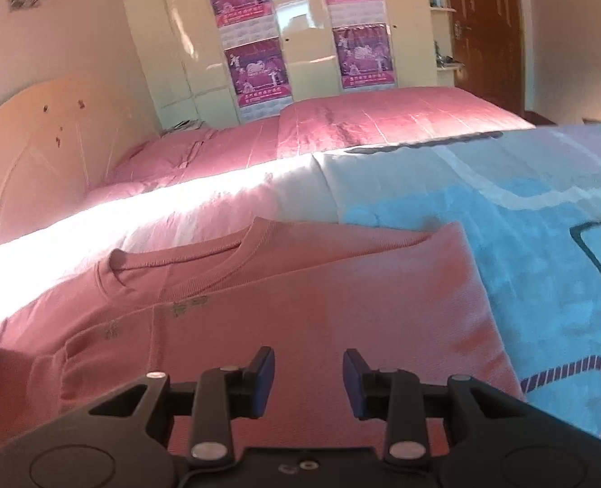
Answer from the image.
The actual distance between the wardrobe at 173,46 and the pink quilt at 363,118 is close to 66 inches.
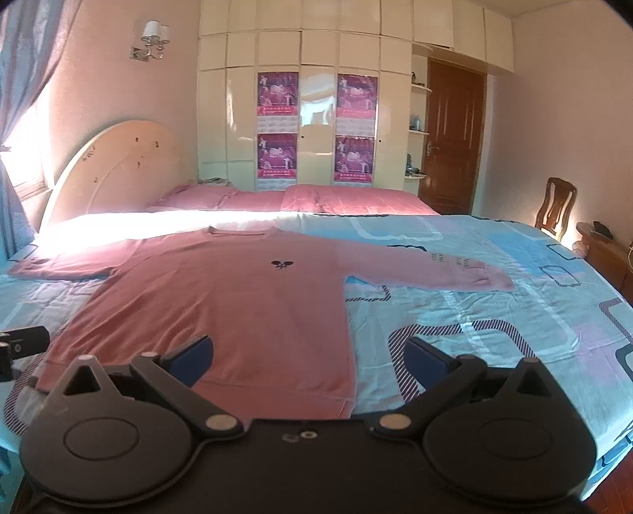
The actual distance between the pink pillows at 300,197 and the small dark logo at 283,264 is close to 57 inches.
